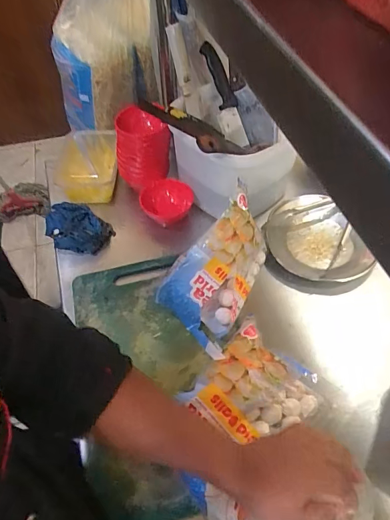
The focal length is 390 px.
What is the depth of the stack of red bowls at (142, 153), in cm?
76.5
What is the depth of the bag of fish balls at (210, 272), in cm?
62.1
